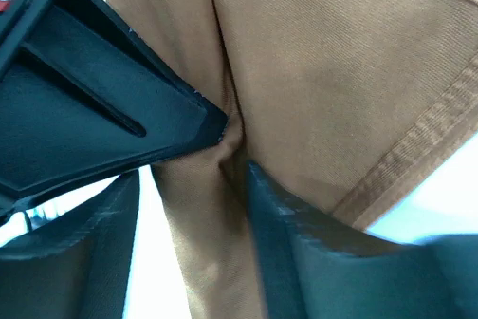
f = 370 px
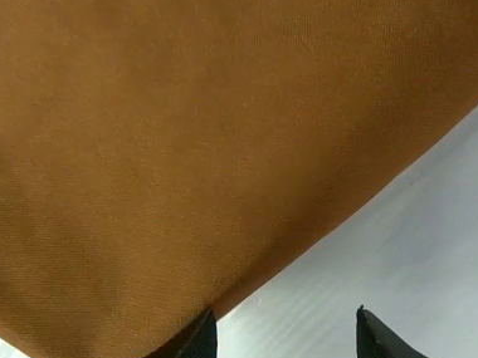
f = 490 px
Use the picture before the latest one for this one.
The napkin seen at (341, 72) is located 6.7 cm from the end effector's fingertips.
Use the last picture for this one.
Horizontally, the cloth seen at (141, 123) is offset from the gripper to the left.
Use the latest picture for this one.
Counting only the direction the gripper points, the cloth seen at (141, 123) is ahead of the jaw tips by 3.3 cm.
